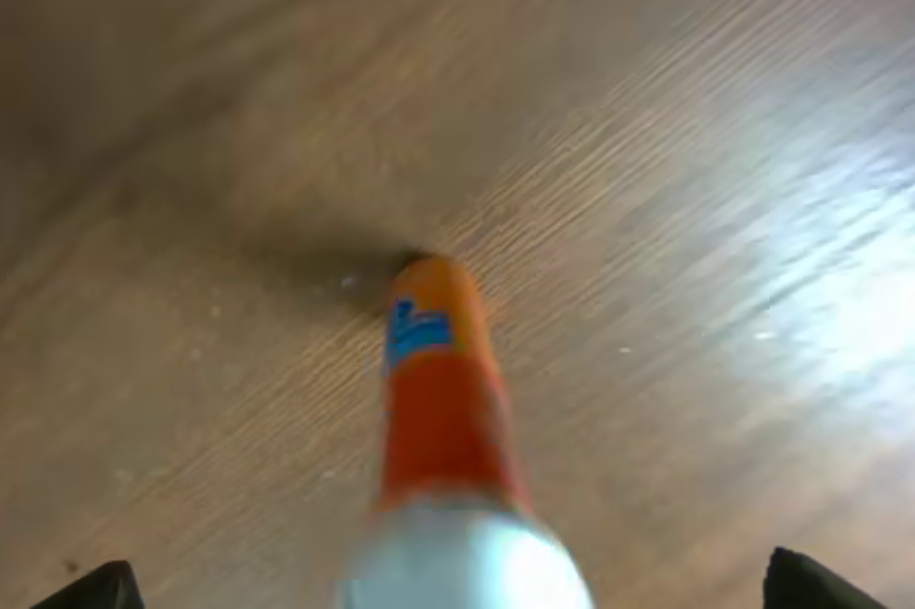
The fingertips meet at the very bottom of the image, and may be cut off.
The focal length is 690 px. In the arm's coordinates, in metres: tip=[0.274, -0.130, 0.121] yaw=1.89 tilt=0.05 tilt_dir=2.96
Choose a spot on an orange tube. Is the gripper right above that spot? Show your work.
Orange tube: at (443, 403)
Where the gripper would land: (424, 600)
Offset right in the picture ≈ 0.004 m
Offset up in the picture ≈ 0.012 m
Picture right, in the arm's axes = (cos(yaw), sin(yaw)) = (cos(1.89), sin(1.89)) = (-0.314, 0.949)
Picture up, in the arm's axes = (-sin(yaw), cos(yaw)) = (-0.949, -0.314)
Move = offset right · picture right + offset up · picture up = 0.004 · (-0.314, 0.949) + 0.012 · (-0.949, -0.314) = (-0.013, 0.000) m
Target = tip + move = (0.274, -0.130) + (-0.013, 0.000) = (0.261, -0.130) m
Length of the move = √((-0.013)² + 0.000²) = 0.013 m
Lined up (within 0.02 m)? 0.013 < 0.02, so yes
